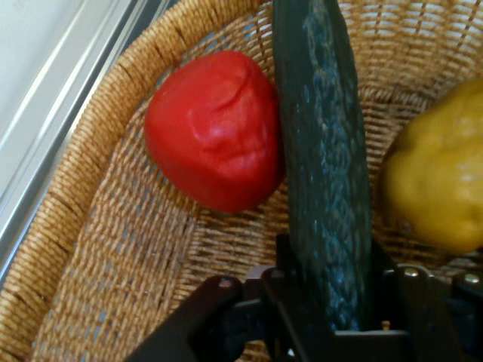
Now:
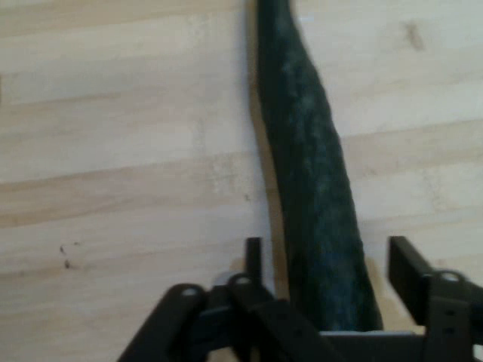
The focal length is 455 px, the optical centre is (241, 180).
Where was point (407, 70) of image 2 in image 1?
out of view
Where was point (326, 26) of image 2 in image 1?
out of view
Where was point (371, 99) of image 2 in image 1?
out of view
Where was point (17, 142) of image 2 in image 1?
out of view
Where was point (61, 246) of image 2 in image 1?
out of view
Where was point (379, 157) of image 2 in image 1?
out of view
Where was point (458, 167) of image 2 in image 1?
out of view
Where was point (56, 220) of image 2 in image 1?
out of view
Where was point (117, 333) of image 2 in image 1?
out of view
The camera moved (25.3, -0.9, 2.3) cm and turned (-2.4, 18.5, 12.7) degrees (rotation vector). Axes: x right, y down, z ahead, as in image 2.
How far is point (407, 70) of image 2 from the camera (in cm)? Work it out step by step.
In image 1: out of view, so can't triangulate
Depth ≈ 26.5 cm
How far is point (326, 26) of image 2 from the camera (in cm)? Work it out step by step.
In image 1: out of view, so can't triangulate
Depth ≈ 28.0 cm
